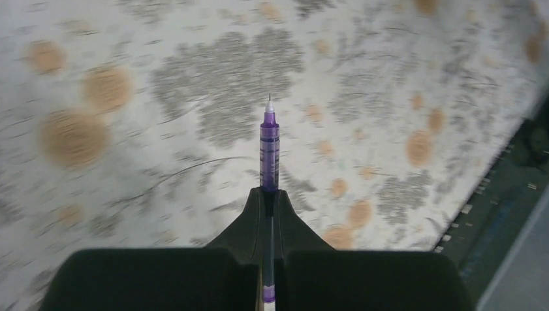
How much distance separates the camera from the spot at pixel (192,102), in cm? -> Maybe 22.2 cm.
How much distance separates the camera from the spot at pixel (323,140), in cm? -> Maybe 26.9 cm.
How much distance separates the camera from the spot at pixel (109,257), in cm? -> Maybe 3.3 cm.
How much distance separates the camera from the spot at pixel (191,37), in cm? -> Maybe 22.0 cm.
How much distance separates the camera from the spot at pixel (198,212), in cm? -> Maybe 22.7 cm.
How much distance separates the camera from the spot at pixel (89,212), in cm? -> Maybe 19.8 cm.
